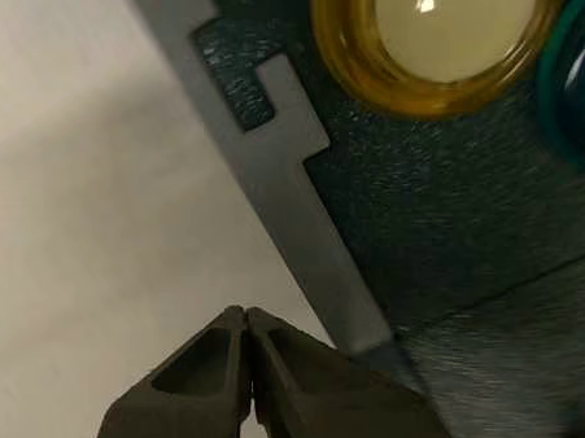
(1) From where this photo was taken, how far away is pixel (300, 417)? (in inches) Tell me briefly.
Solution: Approximately 3.2 inches.
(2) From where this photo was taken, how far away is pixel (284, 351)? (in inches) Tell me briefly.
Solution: Approximately 4.2 inches.
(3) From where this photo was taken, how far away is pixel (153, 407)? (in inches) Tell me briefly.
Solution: Approximately 3.2 inches.
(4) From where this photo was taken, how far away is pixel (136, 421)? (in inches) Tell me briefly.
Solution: Approximately 3.0 inches.
